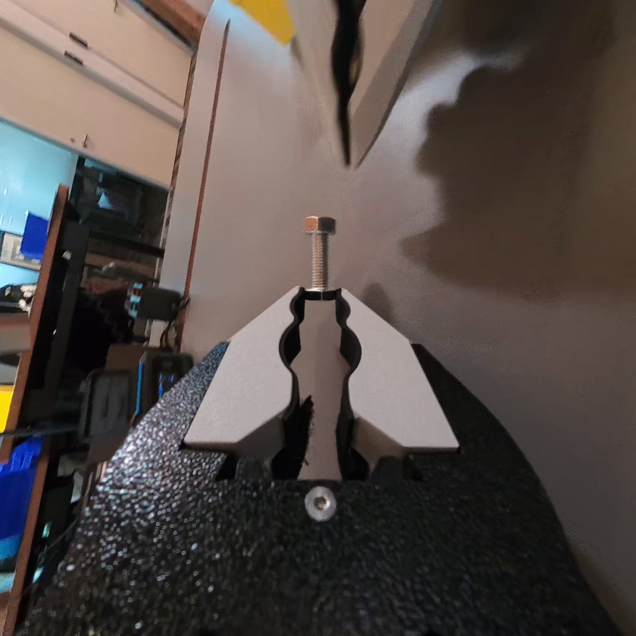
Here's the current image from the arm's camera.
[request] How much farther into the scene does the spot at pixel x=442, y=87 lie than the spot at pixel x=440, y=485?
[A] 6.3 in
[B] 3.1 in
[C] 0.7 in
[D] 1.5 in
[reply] [B] 3.1 in
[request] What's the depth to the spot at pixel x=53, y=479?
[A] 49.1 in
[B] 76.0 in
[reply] [A] 49.1 in
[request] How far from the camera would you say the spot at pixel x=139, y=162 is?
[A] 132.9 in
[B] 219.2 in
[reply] [A] 132.9 in
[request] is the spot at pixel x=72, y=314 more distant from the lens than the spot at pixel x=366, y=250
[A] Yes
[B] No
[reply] [A] Yes
